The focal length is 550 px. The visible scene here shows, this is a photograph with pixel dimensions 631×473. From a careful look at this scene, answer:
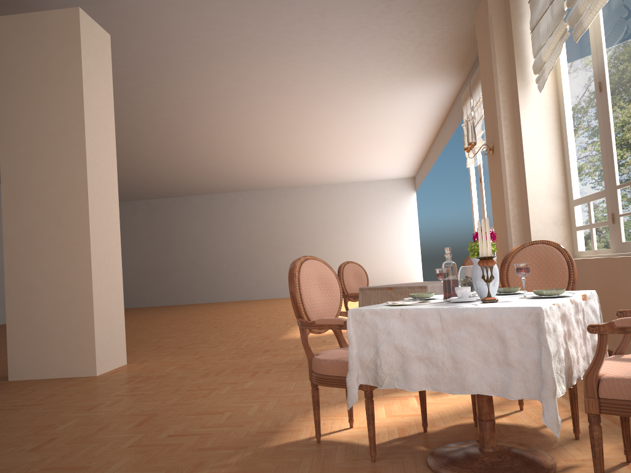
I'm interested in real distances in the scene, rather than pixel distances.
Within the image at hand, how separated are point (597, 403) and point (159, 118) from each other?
9994mm

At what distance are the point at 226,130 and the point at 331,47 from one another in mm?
4543

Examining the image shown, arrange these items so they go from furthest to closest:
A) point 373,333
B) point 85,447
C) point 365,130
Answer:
1. point 365,130
2. point 85,447
3. point 373,333

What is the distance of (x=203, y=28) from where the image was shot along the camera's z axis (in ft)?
22.5

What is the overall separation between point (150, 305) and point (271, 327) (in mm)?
12709

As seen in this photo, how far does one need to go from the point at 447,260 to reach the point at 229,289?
18.2 meters

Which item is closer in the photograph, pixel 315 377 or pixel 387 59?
pixel 315 377

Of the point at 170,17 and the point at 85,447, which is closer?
the point at 85,447

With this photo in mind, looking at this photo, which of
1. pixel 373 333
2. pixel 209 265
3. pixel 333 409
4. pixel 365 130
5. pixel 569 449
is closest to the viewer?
pixel 373 333

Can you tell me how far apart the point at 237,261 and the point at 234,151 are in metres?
7.04

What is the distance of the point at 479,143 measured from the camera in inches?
313

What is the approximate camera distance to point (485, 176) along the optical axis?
8112mm

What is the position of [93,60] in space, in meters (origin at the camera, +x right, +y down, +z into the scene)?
(-2.28, -1.87, 5.61)

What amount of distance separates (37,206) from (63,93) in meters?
1.13

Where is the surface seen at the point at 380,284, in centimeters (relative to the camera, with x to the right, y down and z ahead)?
(232, 147, 1950)

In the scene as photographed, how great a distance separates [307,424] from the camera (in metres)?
3.03

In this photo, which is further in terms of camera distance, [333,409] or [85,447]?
[333,409]

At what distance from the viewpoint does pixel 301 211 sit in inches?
783

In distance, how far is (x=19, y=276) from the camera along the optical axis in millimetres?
5322

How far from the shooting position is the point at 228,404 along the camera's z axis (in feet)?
12.0

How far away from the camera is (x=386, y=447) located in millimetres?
2553

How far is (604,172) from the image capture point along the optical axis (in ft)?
13.6

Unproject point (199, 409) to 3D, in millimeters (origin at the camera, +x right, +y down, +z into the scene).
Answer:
(-755, 1086, 3570)
